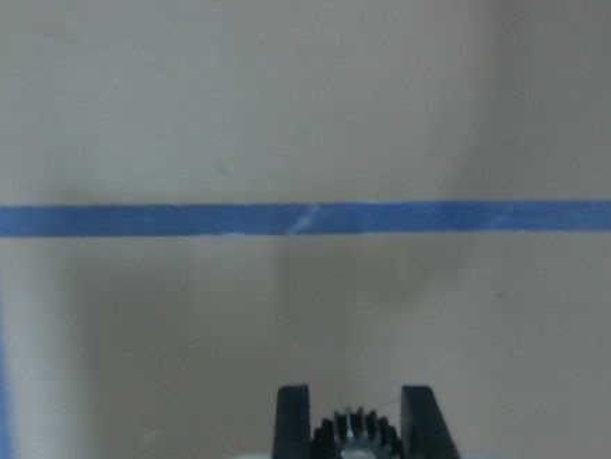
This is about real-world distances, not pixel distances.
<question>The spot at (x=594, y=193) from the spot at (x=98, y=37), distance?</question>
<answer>about 15.9cm</answer>
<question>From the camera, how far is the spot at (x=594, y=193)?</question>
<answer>about 20.3cm</answer>
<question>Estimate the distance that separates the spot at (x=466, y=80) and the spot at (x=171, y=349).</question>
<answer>about 12.6cm</answer>
